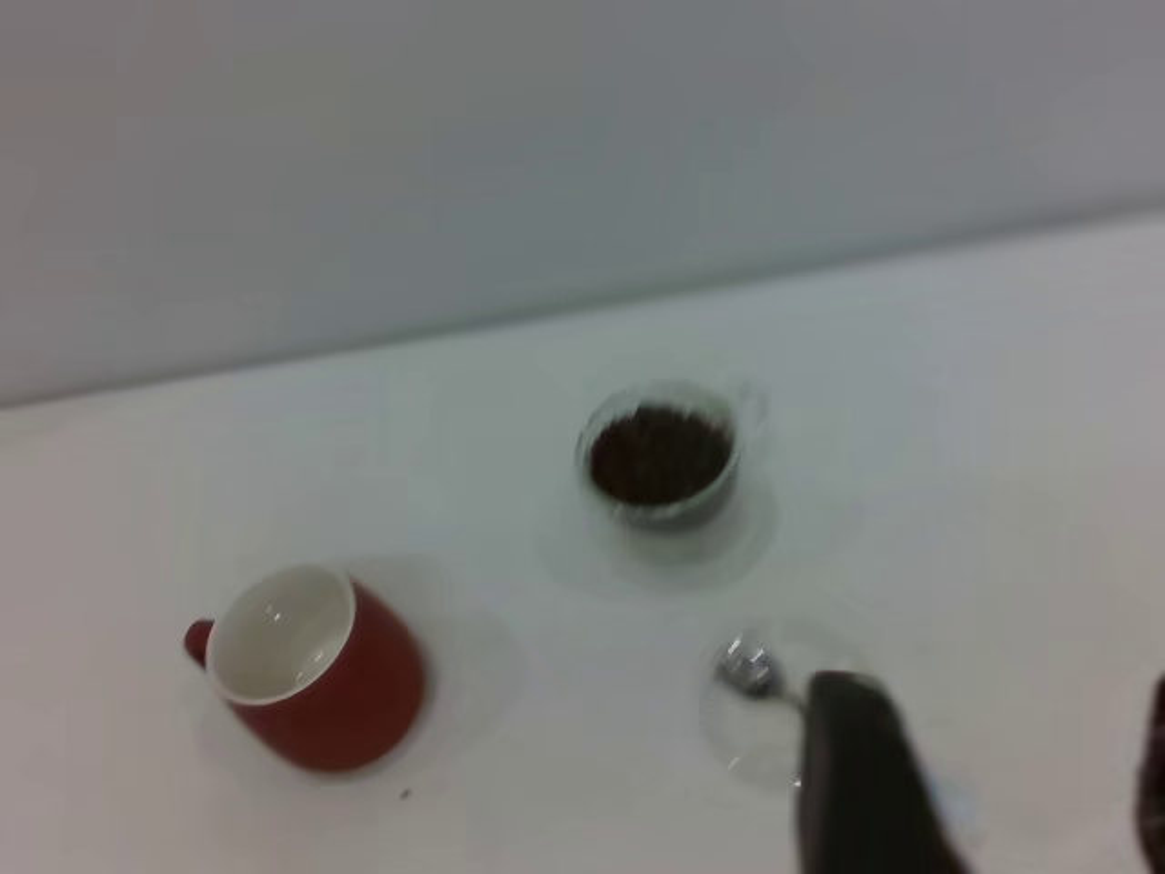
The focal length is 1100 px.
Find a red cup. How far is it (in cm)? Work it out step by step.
Location: (346, 709)
Opposite edges: (244, 593), (395, 744)
Apparent size = √((395 − 244)² + (744 − 593)²) = 214 px
Real size ≈ 10.7 cm
Distance = focal length × real size / apparent size = 1100 × 10.7 / 214 = 55.0 cm
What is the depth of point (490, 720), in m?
0.577
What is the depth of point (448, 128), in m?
0.638
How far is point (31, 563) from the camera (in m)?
0.749
